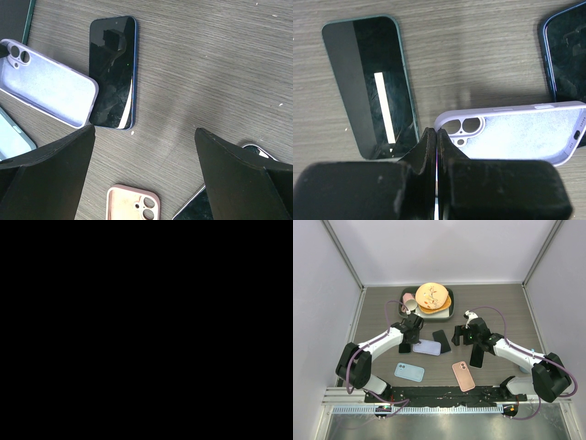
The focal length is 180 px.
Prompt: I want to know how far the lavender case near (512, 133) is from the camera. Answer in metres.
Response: 0.166 m

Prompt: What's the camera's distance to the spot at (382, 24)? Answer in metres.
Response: 0.157 m

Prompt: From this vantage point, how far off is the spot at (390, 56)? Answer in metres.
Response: 0.167 m

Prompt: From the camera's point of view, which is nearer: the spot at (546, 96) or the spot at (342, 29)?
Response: The spot at (342, 29)

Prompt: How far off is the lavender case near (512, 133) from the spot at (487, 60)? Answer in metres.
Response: 0.073 m

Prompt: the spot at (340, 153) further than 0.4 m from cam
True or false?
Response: False

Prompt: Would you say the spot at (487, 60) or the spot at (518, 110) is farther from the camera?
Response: The spot at (487, 60)

